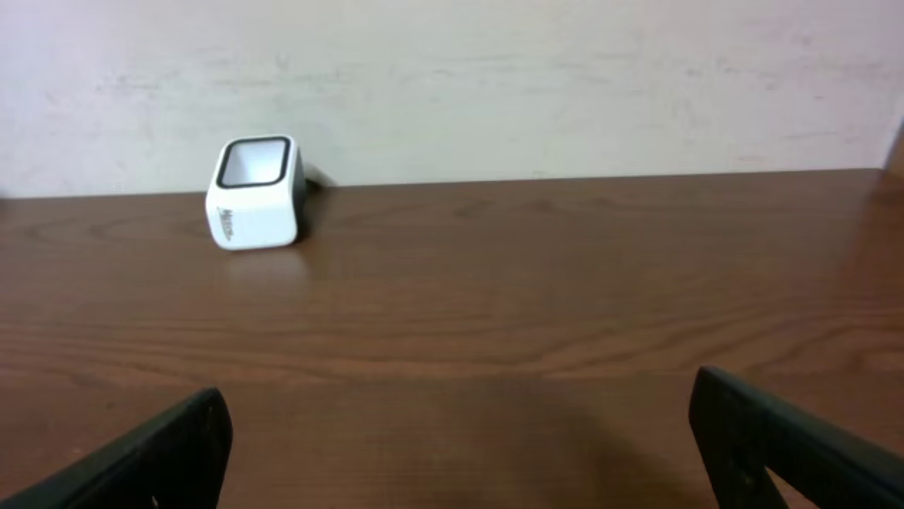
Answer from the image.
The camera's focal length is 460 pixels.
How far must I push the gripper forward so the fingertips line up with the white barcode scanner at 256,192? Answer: Roughly 0.370 m ahead of the tips.
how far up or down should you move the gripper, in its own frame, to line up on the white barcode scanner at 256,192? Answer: It's 0.065 m down.
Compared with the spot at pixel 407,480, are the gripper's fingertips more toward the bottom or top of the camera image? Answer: The gripper's fingertips are nearer the top of the camera image than the spot at pixel 407,480.
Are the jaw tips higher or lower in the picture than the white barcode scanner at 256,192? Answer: In the picture, the jaw tips appear lower than the white barcode scanner at 256,192.
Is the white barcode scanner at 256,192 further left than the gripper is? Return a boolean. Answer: True
